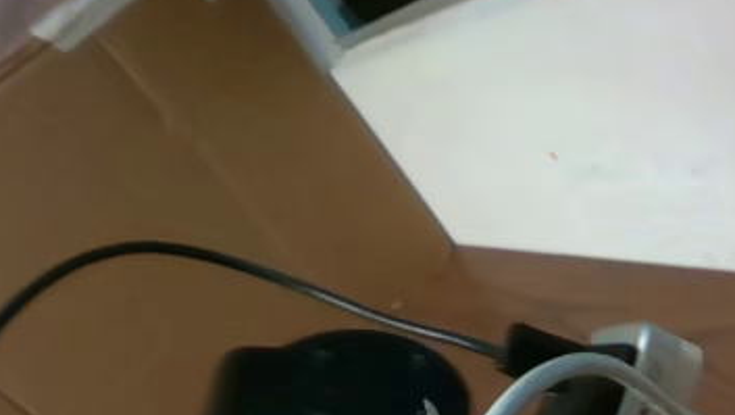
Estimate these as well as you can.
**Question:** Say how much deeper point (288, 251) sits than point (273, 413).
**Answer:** 836 millimeters

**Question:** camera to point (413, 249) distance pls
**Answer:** 1095 millimeters

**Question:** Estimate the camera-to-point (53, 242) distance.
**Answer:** 866 millimeters

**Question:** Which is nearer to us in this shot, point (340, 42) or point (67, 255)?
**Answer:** Point (67, 255)

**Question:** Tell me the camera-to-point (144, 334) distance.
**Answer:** 911 millimeters

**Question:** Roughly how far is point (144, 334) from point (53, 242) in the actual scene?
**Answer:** 162 millimeters

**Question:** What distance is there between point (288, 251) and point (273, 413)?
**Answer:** 841 millimeters

